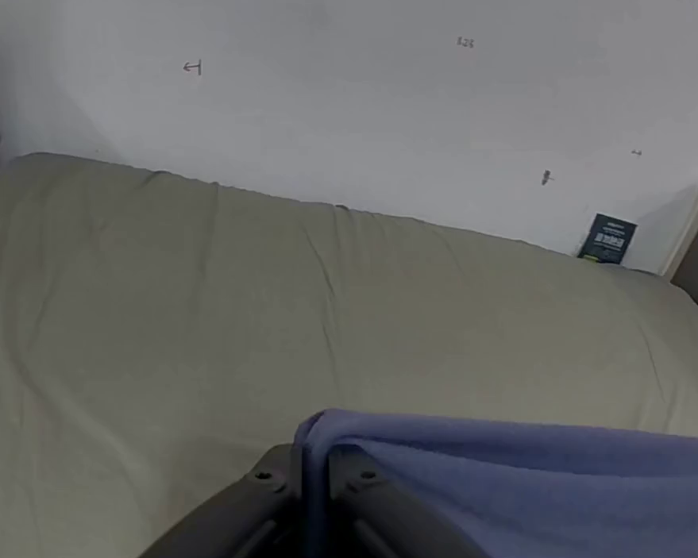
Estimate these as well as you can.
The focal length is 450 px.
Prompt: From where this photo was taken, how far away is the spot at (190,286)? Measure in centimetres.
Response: approx. 71.4 centimetres

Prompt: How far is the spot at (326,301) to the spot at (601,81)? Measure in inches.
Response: approx. 37.2 inches

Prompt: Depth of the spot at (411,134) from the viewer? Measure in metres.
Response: approx. 1.102 metres

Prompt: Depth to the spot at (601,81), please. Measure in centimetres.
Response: approx. 102.1 centimetres

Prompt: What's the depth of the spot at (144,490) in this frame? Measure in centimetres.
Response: approx. 42.0 centimetres

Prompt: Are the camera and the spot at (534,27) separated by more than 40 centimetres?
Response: yes

